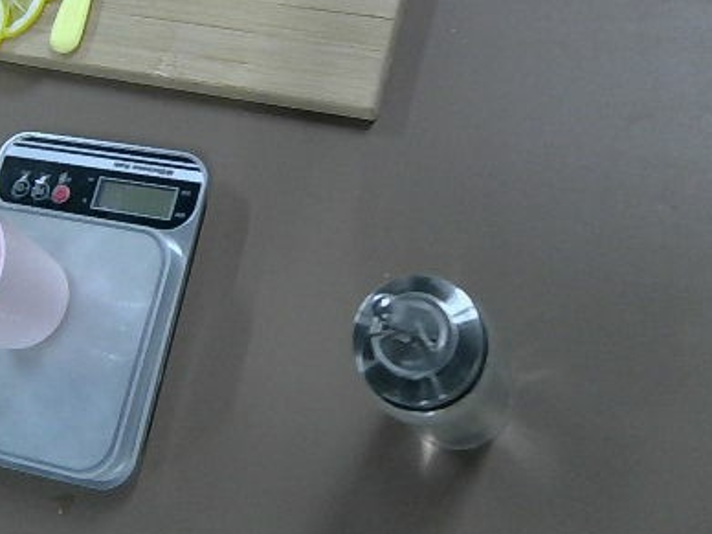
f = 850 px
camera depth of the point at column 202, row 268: 533 millimetres.
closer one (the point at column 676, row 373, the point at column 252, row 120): The point at column 676, row 373.
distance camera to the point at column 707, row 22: 504 millimetres.
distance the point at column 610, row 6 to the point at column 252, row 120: 238 millimetres.
